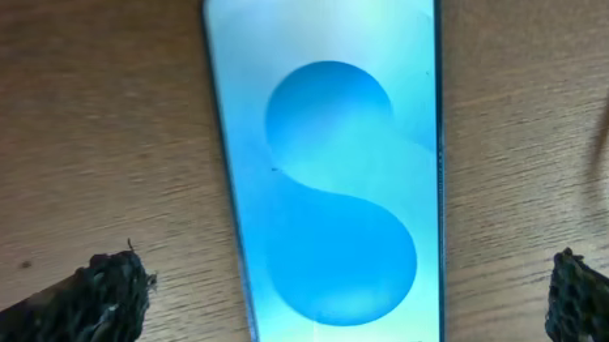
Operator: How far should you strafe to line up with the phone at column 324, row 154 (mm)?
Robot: 10mm left
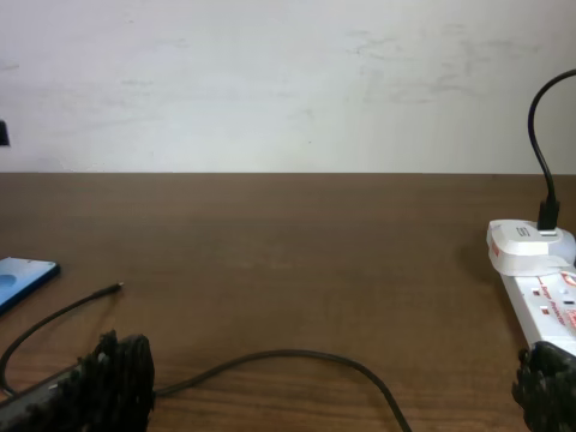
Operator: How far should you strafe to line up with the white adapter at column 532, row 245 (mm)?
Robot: 165mm right
